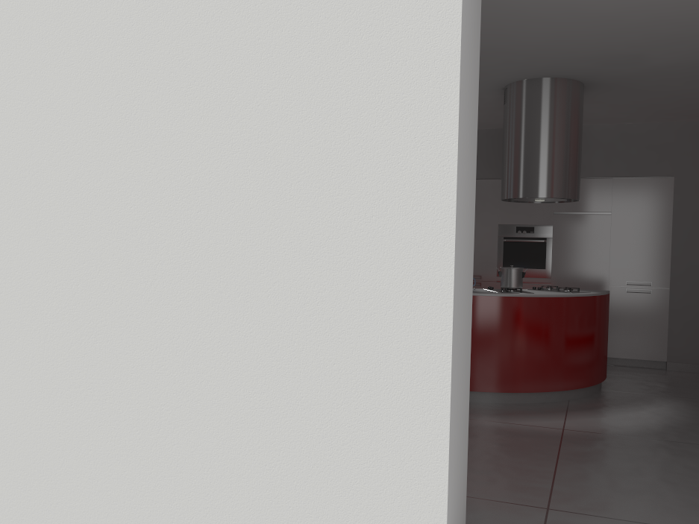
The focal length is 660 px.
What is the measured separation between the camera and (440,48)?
6.08 feet

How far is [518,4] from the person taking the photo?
3.69 meters

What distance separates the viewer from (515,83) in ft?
17.6

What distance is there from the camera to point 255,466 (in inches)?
81.8

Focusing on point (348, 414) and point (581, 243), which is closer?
point (348, 414)

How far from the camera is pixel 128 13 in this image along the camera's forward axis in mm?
2222

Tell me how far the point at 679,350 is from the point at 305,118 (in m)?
6.19

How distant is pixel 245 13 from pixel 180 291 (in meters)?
0.90

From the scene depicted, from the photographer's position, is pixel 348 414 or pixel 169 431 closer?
pixel 348 414

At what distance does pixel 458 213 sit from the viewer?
1.87m

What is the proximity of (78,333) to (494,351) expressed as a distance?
3599 millimetres

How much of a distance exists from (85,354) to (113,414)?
23cm

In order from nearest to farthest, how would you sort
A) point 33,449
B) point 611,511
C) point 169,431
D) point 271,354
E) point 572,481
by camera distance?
point 271,354, point 169,431, point 33,449, point 611,511, point 572,481

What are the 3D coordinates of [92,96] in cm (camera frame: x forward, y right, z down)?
(228, -88, -57)

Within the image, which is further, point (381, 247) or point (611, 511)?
point (611, 511)

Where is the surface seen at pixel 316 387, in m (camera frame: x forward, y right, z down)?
(2.00, -0.10, 0.38)

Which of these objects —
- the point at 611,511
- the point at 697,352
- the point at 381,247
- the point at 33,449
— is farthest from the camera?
the point at 697,352

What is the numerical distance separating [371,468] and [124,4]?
66.9 inches

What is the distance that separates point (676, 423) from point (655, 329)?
7.91 ft

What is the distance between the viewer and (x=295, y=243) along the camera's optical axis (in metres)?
2.02

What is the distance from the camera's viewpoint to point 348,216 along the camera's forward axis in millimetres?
1955

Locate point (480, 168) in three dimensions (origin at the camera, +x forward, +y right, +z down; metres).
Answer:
(7.57, 1.50, -1.07)

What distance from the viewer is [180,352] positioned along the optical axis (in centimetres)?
217
